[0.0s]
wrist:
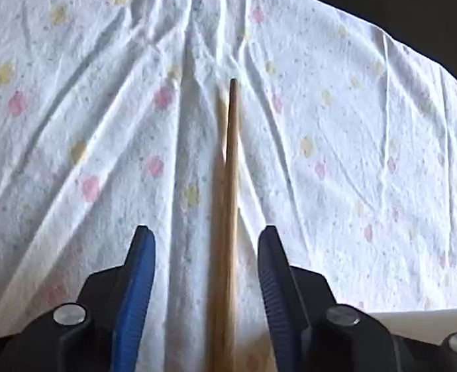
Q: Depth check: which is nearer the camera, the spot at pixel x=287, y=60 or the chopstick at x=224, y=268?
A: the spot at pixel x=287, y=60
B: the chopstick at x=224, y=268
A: B: the chopstick at x=224, y=268
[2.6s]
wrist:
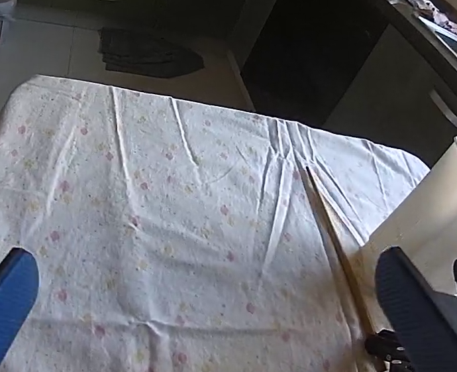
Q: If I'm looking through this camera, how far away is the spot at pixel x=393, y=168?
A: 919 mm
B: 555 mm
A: B: 555 mm
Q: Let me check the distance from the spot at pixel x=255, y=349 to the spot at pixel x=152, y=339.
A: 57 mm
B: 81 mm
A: B: 81 mm
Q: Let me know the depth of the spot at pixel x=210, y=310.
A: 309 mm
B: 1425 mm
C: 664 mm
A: A: 309 mm
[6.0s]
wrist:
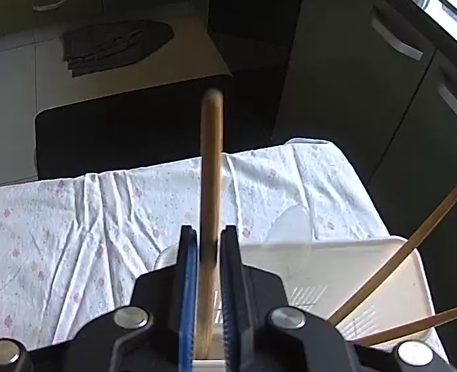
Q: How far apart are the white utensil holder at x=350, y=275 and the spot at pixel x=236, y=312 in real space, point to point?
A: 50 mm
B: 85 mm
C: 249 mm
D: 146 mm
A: D: 146 mm
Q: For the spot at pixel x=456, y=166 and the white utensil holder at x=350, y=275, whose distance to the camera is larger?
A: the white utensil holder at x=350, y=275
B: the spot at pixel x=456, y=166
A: B: the spot at pixel x=456, y=166
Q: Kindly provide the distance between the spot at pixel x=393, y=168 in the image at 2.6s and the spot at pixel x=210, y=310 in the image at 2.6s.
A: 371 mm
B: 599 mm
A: A: 371 mm
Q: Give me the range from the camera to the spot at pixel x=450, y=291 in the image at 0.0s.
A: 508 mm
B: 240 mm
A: B: 240 mm
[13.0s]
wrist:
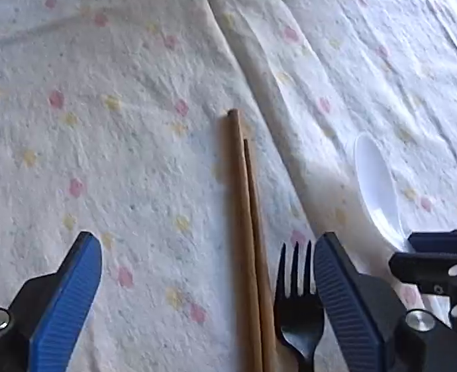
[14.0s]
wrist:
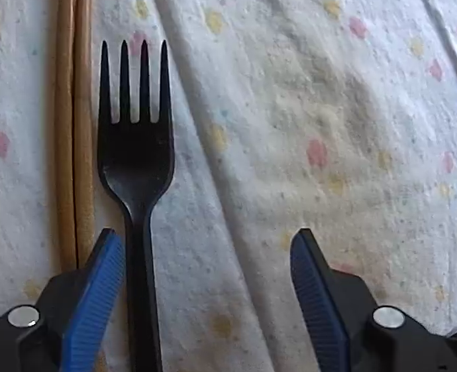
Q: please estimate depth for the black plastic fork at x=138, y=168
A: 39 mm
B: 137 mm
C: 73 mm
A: B: 137 mm
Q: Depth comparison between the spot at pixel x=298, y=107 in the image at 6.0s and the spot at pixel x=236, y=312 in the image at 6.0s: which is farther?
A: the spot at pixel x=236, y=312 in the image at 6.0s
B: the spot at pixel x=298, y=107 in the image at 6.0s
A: B: the spot at pixel x=298, y=107 in the image at 6.0s
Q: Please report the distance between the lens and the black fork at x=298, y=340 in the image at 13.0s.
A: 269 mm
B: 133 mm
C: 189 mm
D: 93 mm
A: C: 189 mm
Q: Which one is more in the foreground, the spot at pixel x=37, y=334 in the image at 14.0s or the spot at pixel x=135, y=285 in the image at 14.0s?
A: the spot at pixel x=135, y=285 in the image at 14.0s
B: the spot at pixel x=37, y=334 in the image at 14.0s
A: B: the spot at pixel x=37, y=334 in the image at 14.0s
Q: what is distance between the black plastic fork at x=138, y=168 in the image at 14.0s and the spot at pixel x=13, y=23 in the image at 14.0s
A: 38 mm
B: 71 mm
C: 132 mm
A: B: 71 mm
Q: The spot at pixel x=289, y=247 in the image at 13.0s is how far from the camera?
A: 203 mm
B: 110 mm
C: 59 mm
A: A: 203 mm
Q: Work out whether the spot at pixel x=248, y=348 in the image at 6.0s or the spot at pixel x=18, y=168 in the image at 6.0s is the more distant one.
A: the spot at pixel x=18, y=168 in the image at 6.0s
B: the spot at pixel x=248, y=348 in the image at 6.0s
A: A: the spot at pixel x=18, y=168 in the image at 6.0s
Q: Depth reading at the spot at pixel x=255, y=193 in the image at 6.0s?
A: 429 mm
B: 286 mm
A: A: 429 mm
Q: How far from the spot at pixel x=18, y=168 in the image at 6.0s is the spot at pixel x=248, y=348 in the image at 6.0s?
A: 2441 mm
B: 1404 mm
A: B: 1404 mm
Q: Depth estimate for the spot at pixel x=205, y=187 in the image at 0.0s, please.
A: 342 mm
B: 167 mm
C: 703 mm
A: B: 167 mm
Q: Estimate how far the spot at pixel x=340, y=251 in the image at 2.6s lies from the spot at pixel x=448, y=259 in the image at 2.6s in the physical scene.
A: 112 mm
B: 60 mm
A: A: 112 mm
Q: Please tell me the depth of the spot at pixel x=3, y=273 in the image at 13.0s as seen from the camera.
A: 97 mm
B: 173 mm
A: B: 173 mm
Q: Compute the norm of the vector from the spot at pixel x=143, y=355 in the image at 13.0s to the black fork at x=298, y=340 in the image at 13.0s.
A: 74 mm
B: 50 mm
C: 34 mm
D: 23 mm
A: A: 74 mm
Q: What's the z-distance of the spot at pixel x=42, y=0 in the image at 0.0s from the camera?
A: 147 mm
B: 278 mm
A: A: 147 mm
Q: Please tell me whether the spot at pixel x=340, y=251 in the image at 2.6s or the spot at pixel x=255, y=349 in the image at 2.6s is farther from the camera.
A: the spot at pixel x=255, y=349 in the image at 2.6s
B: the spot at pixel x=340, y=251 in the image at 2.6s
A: B: the spot at pixel x=340, y=251 in the image at 2.6s
